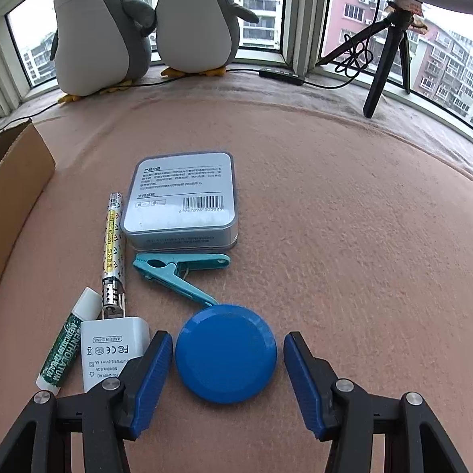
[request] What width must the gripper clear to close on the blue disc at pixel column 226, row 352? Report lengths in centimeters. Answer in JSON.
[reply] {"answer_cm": 5.0}
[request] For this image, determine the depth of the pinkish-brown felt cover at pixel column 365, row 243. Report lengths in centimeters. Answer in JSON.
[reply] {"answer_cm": 15.4}
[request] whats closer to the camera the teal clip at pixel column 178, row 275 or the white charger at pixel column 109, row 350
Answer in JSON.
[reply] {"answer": "white charger"}
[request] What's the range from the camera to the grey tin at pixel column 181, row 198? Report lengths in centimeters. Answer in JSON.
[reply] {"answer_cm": 14.0}
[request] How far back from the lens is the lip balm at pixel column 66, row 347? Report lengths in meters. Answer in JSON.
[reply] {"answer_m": 0.113}
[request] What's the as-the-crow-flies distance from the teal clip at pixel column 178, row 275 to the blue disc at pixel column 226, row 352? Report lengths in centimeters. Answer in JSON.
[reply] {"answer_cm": 5.3}
